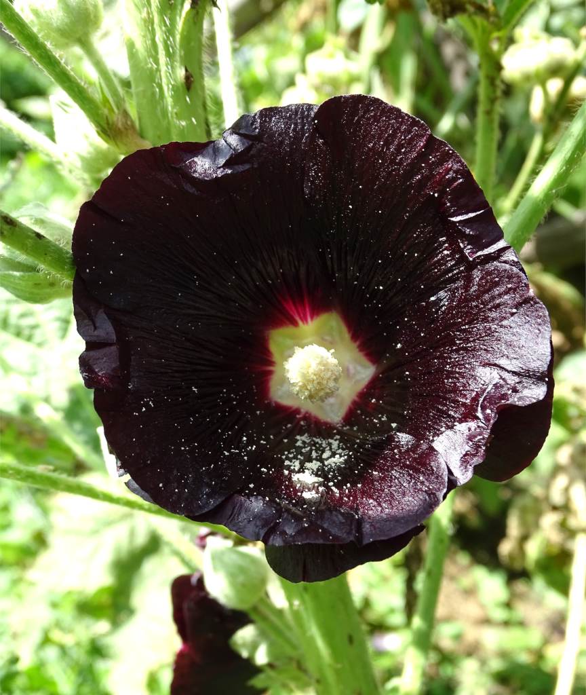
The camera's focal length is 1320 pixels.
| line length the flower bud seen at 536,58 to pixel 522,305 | 17.2 cm |
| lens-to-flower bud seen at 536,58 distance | 39.0 cm |
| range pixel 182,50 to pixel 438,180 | 5.9 cm |
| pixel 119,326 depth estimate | 25.0 cm |
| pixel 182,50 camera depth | 26.1 cm |
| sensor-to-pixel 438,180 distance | 24.1 cm |
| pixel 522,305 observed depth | 23.9 cm |
